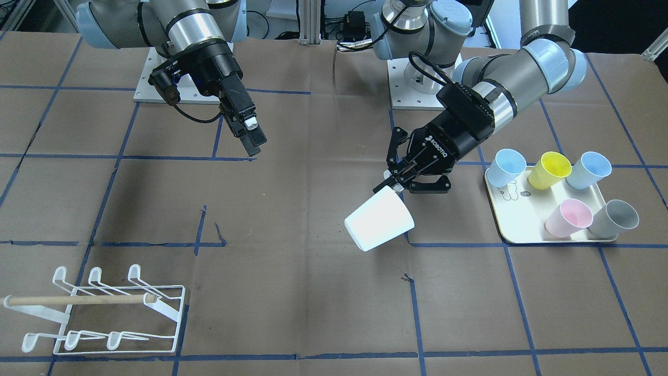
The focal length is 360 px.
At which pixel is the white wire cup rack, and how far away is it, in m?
(79, 313), 0.749 m
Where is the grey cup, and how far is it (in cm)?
(616, 216), 88.3 cm
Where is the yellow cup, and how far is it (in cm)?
(551, 168), 94.1 cm
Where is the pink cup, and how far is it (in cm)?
(572, 215), 88.1 cm
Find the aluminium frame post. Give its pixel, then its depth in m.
(310, 11), 1.094 m
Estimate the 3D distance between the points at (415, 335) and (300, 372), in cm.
24.7
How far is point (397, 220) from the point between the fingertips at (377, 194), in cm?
5.4
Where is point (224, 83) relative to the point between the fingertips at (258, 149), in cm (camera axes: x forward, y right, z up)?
-7.5, -3.1, 8.3
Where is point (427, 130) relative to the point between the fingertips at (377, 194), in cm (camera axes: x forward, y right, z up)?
-0.7, 7.4, 9.6
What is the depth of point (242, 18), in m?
0.93
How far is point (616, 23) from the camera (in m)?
2.01
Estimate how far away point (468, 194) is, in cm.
94.3
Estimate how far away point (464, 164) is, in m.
0.99
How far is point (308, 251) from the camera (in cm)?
84.4
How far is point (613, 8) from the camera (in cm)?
202.0
